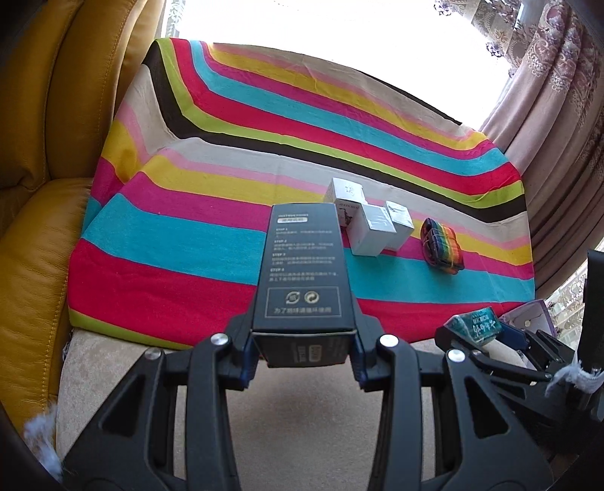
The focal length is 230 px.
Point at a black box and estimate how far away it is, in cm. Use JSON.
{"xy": [302, 324], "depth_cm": 7.8}
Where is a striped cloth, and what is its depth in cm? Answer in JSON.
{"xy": [219, 133], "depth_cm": 35.8}
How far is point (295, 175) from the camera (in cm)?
33.0
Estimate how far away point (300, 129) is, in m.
0.442
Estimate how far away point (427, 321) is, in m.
0.219
